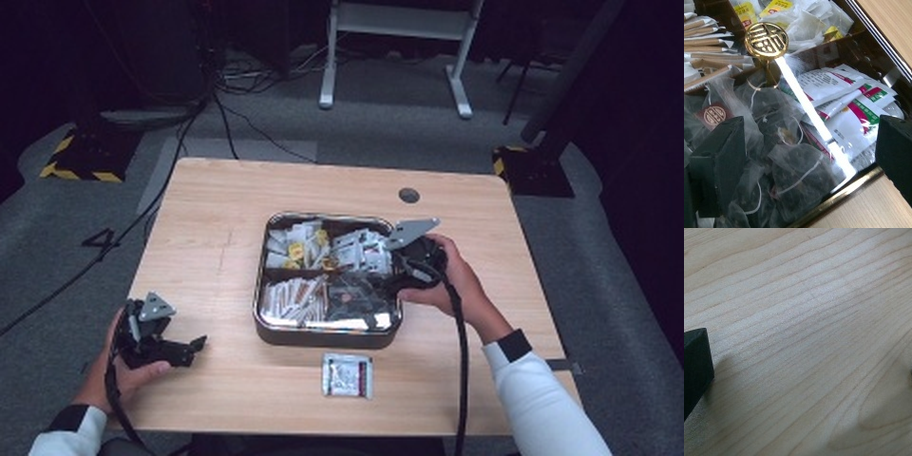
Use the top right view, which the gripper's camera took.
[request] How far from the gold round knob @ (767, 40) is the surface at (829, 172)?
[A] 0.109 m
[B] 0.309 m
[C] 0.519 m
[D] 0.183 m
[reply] A
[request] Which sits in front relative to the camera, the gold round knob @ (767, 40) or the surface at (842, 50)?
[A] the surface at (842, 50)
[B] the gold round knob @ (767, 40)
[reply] B
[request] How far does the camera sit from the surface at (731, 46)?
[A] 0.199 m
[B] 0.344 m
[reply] A
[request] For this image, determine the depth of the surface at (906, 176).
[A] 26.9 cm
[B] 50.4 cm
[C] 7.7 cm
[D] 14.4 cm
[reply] C
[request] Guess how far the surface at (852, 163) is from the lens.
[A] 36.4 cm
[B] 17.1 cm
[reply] B
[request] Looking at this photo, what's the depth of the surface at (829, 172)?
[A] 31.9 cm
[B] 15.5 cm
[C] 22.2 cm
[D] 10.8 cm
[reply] B
